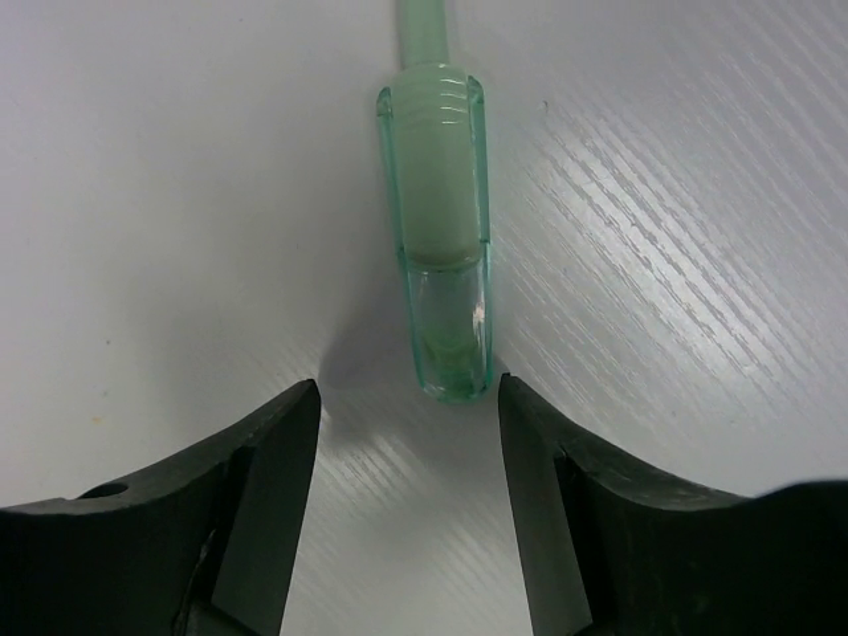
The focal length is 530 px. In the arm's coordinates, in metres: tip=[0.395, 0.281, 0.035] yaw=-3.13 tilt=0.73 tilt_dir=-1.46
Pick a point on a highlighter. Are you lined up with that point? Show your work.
Highlighter: pixel (431, 119)
Going straight down, the gripper lands at: (410, 385)
Gap right in the image ≈ 0.008 m
Gap up in the image ≈ 0.073 m
Image right, in the arm's axes = (cos(yaw), sin(yaw)) = (cos(-3.13), sin(-3.13)) = (-1.000, -0.012)
Image up, in the arm's axes = (-sin(yaw), cos(yaw)) = (0.012, -1.000)
Move = gap right × image right + gap up × image up = 0.008 × (-1.000, -0.012) + 0.073 × (0.012, -1.000) = (-0.007, -0.073) m
Goal = tip + move = (0.395, 0.281) + (-0.007, -0.073) = (0.388, 0.208) m
Distance to move = √((-0.007)² + (-0.073)²) = 0.073 m
Lined up (within 0.02 m)? 0.073 ≥ 0.02, so no
